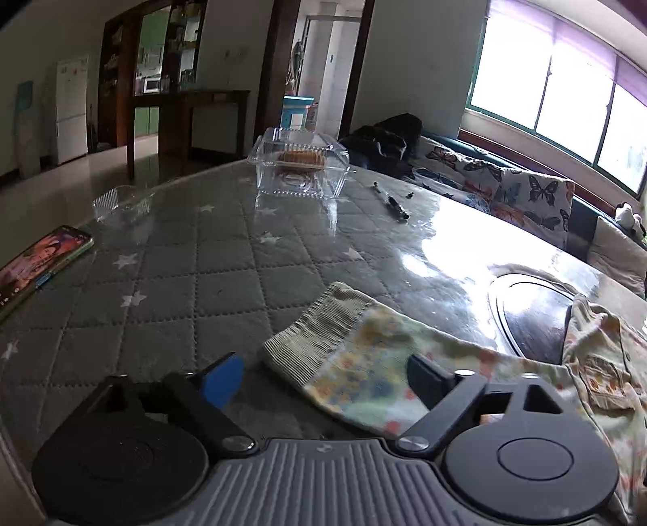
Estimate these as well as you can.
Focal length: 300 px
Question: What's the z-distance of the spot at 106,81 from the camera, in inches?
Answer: It's 100.1 inches away.

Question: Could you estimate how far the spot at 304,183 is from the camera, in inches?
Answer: Estimated at 15.9 inches.

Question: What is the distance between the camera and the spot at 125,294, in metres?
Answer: It's about 0.204 metres away.

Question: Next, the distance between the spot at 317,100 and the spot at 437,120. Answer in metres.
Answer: Somewhere around 2.548 metres.

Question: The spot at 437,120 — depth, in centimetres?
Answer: I'd say 174.1 centimetres.

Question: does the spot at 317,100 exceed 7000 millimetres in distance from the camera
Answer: no

